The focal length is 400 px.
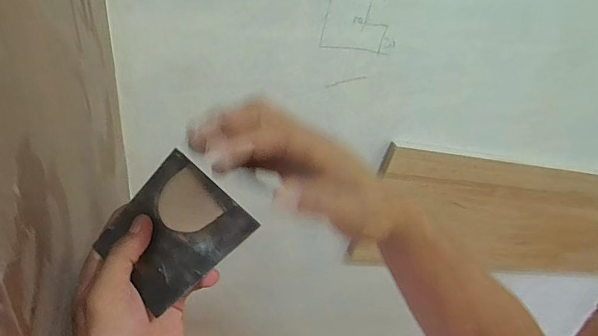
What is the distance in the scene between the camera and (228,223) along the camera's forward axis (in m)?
0.30

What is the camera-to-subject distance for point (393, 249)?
0.35 metres

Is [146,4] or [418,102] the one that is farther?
[418,102]

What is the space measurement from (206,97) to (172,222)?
233 mm

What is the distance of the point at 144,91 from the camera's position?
1.573 feet

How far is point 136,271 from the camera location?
29.1 cm

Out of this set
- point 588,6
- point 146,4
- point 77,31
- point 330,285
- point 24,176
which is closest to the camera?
point 24,176

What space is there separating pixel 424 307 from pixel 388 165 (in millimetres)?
266

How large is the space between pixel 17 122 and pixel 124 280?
122 mm

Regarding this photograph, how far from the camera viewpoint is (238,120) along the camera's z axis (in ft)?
0.92

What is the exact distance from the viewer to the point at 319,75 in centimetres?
52.7

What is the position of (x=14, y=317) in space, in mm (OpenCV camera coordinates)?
(-157, 82, 214)

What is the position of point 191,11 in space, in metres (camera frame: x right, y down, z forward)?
(-0.124, -0.180, 0.457)

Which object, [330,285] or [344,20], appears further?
[330,285]

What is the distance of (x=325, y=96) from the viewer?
1.777 ft

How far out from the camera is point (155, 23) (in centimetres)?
45.5

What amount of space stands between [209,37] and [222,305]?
576 mm

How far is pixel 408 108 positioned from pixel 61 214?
0.45 metres

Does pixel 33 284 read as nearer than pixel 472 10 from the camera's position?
Yes

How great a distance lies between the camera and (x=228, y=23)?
470mm

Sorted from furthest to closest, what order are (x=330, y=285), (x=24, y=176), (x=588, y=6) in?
(x=330, y=285) > (x=588, y=6) > (x=24, y=176)

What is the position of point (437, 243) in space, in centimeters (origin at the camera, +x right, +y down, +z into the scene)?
(11.7, 6.4, 34.1)

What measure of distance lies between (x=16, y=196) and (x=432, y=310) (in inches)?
13.31
